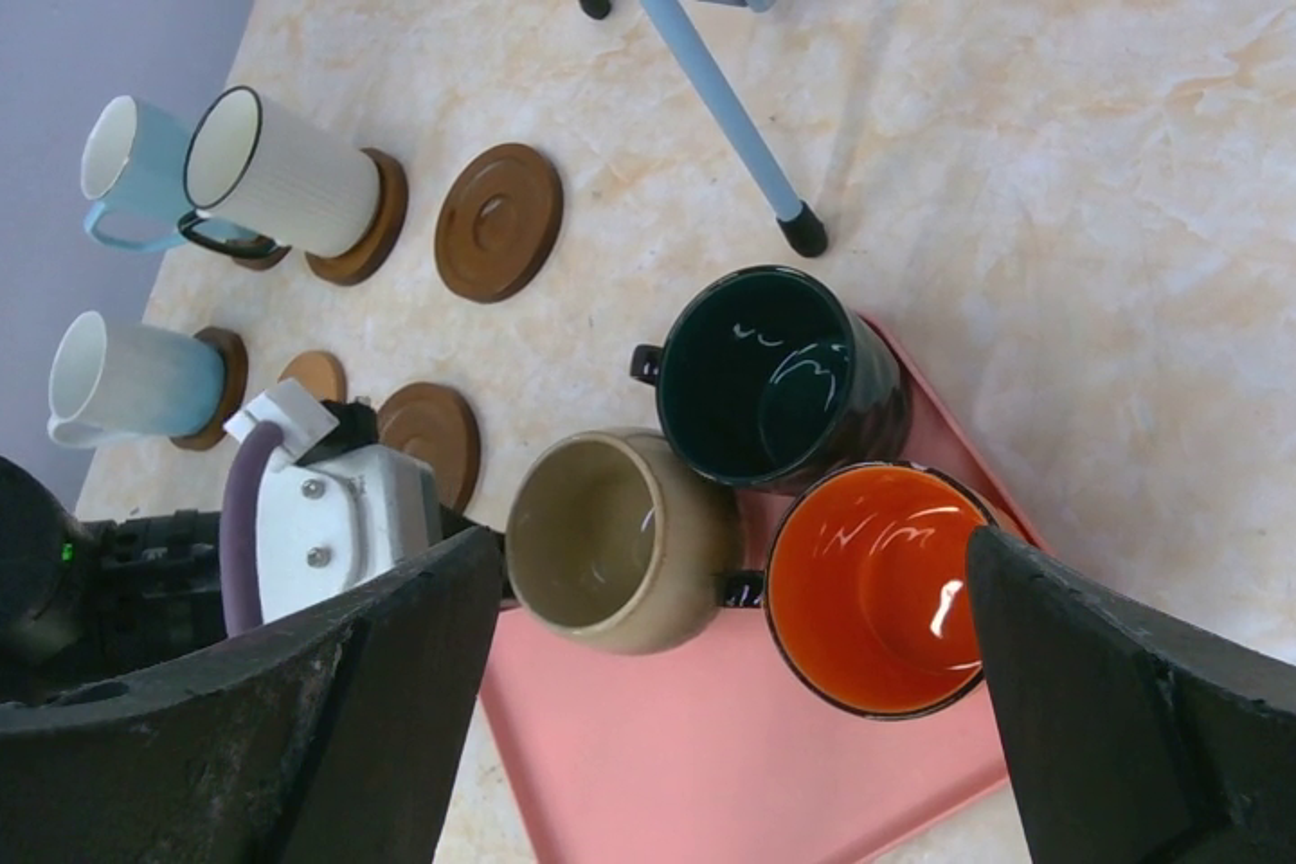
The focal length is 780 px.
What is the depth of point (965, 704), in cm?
32.6
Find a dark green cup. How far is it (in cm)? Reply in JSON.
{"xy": [771, 369], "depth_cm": 37.9}
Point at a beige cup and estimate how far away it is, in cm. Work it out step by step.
Pixel: (621, 522)
Endpoints: (519, 493), (717, 584)
Apparent size = √((717 - 519)² + (584 - 493)²) = 218 px
Physical size ≈ 9.7 cm
Distance = focal length · physical size / apparent size = 780 · 9.7 / 218 = 34.7 cm
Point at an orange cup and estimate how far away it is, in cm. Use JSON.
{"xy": [866, 602], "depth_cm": 32.8}
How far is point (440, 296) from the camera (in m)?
0.54
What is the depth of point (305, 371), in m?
0.60
